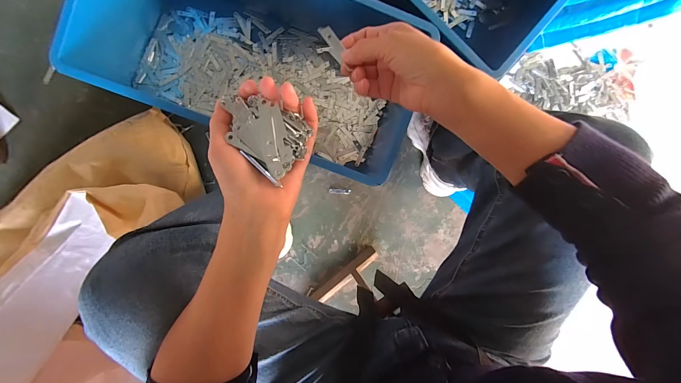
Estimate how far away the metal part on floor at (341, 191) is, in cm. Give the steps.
Opposite edges: (328, 191), (350, 192)
True span ~ 5.5 cm
Span in pixels = sqrt((350 - 328)**2 + (192 - 191)**2) = 22 px
Focal length ~ 300 px
Distance from the camera = focal length * true span / span in pixels = 300 * 5.5 / 22 = 75.0 cm
